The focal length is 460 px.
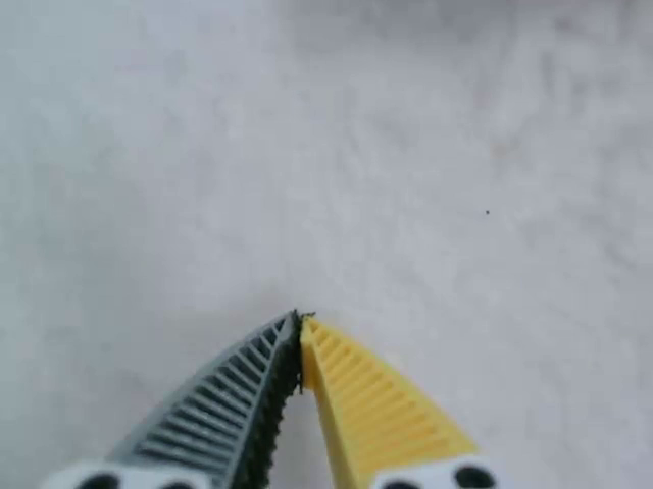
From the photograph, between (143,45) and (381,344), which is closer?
(381,344)

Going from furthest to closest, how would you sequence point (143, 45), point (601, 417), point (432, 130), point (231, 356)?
point (143, 45) > point (432, 130) > point (601, 417) > point (231, 356)

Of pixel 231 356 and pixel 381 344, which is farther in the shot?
pixel 381 344

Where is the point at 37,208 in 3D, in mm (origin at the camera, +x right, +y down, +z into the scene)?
(-110, -14, 175)

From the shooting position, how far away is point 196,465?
79 mm

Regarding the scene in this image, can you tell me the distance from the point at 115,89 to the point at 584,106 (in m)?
0.165

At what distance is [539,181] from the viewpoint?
0.142 metres

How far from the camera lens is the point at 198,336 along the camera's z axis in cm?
15.5

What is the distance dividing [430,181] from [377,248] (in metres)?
0.027

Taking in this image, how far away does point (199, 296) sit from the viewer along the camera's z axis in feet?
0.515

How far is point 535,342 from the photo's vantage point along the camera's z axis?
135 millimetres

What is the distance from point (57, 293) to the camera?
0.167 meters

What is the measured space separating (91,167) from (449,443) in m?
0.157

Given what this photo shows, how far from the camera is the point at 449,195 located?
14.6cm

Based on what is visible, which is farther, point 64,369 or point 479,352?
point 64,369

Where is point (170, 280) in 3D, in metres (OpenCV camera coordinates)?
(-0.054, 0.012, 0.160)

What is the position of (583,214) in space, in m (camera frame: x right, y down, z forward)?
(0.076, -0.009, 0.138)

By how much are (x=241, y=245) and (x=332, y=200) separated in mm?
35

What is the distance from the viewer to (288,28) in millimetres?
167

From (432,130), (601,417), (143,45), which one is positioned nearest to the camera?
(601,417)

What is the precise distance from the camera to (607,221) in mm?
136

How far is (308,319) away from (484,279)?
5.6 cm

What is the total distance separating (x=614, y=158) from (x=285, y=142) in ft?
0.340
